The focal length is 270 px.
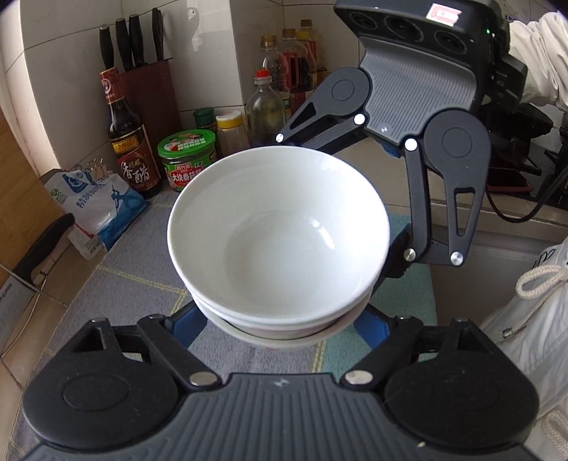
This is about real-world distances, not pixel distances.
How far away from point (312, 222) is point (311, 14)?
0.833m

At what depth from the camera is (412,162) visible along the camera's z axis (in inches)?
5.18

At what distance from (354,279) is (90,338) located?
0.123 metres

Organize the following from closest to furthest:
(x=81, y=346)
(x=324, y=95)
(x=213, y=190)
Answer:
1. (x=81, y=346)
2. (x=213, y=190)
3. (x=324, y=95)

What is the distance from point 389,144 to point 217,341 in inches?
8.79

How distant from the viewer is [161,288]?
29.0 centimetres

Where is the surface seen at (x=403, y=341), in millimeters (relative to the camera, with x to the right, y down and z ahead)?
(41, 34, 77)

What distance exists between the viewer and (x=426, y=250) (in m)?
0.129

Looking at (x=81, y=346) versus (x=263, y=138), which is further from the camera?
(x=263, y=138)

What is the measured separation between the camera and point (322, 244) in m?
0.162

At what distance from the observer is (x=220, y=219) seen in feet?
0.501

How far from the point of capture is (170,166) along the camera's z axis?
0.408 m

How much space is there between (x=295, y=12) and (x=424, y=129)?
82.2 centimetres

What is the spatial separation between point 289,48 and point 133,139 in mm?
403

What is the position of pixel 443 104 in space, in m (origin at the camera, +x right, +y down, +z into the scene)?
(0.092, -0.077, 0.116)

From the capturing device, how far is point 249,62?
1.418ft

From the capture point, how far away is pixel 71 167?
1.159 feet

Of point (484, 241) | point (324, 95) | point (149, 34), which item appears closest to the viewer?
point (324, 95)

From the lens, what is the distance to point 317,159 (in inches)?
5.88

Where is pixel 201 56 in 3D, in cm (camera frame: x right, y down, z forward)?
(-15.1, -34.9, 40.2)

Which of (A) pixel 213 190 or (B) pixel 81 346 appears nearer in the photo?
(B) pixel 81 346

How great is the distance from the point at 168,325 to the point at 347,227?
0.108m

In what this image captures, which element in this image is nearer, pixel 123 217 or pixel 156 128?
pixel 123 217
